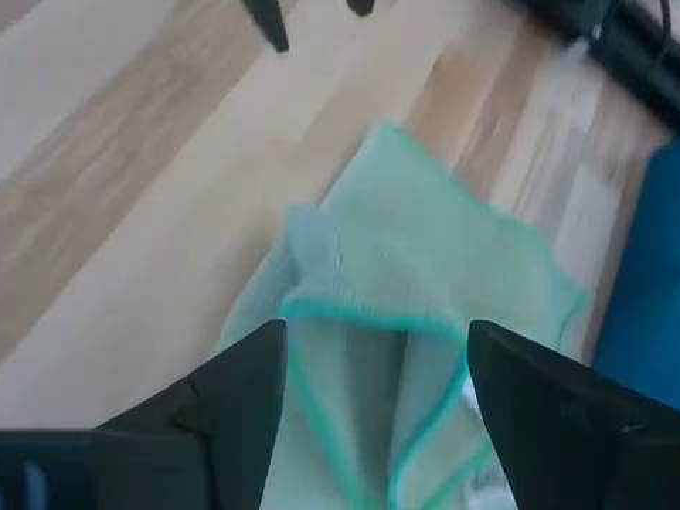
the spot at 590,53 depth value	374 mm
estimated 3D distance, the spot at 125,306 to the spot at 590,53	393 mm
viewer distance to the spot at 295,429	206 mm
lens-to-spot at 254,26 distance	257 mm
